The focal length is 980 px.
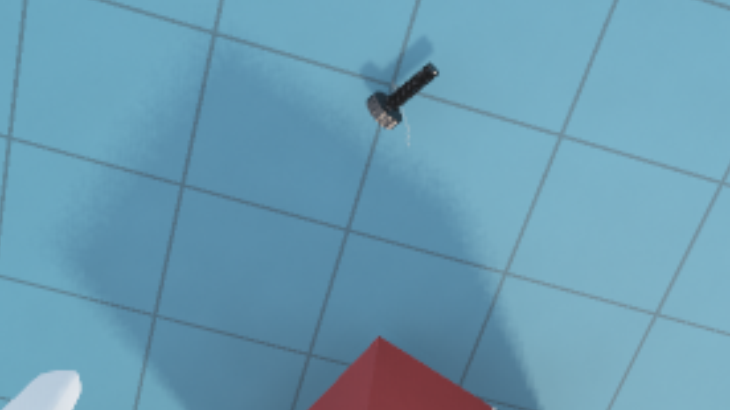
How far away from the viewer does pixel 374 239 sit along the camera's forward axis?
0.876 ft

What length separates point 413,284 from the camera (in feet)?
0.896

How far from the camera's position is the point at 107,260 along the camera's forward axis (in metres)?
0.280

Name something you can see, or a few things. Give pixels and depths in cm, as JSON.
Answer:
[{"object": "bolt", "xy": [390, 104], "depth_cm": 23.9}]

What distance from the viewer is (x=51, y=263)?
0.282 metres

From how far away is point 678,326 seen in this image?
0.889 feet
